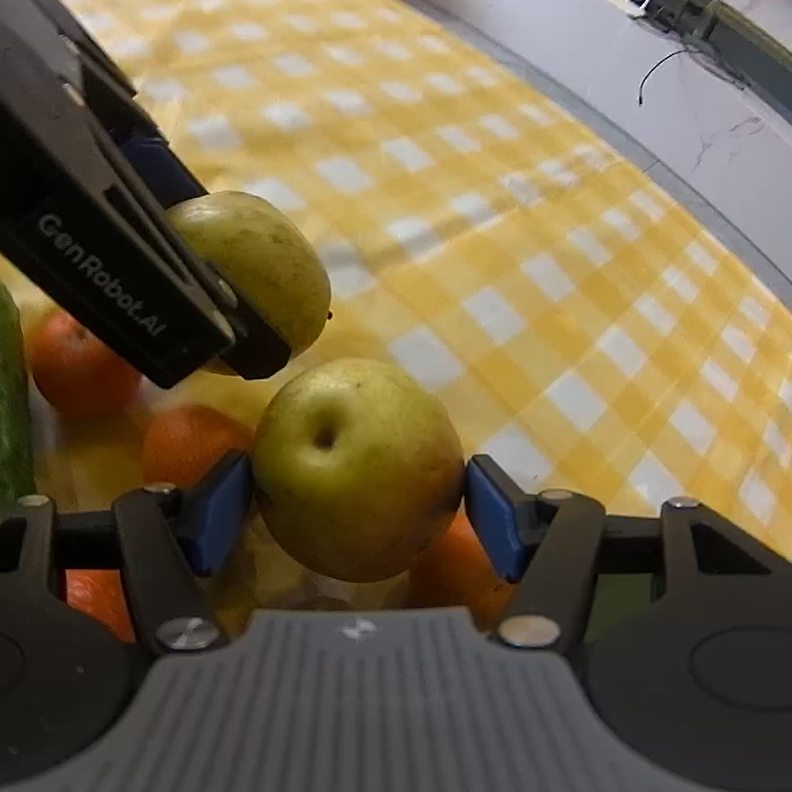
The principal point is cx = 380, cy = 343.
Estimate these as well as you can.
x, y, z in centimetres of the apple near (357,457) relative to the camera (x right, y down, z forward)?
(-0.1, 2.8, 12.3)
